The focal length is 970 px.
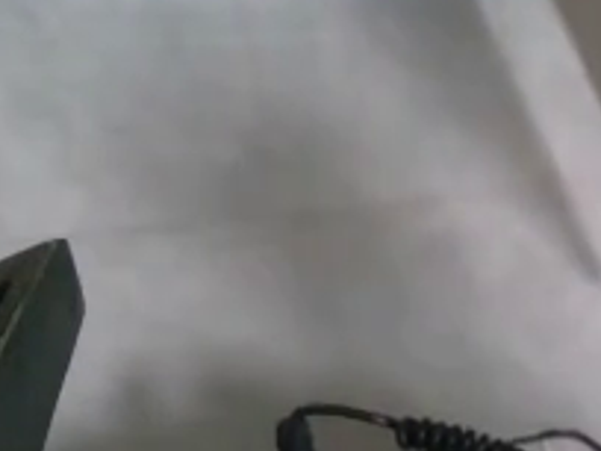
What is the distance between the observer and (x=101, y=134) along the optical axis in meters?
0.893

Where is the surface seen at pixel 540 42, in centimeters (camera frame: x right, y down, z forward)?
(26.7, -20.1, 106.3)

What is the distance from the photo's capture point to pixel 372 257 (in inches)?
36.43

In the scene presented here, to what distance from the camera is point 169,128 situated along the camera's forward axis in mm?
914

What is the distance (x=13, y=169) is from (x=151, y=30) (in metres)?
0.191

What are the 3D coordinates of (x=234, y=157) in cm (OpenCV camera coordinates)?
(-6.1, -6.3, 92.3)

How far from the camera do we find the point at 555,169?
1.013m

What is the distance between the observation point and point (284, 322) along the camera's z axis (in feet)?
2.891

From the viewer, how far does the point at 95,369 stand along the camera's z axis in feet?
2.703

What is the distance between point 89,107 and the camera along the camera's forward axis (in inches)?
35.39

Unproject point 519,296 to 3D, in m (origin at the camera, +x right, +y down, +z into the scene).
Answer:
(0.223, 0.072, 0.954)

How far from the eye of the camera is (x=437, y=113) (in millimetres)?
999

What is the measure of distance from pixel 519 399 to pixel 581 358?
0.085 meters

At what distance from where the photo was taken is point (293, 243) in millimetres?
910

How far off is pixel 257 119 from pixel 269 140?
0.024 metres
